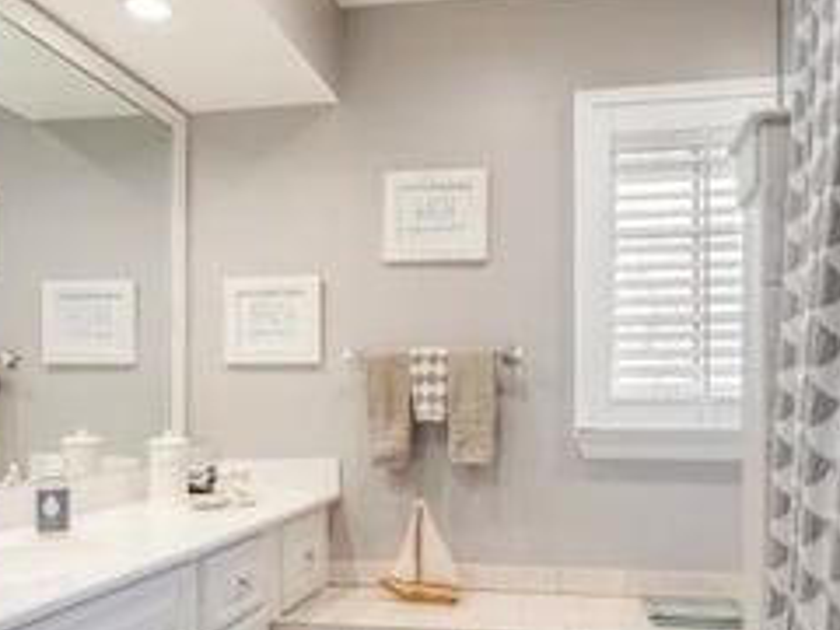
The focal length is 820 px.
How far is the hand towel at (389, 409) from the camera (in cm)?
258.0
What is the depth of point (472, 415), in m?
2.531
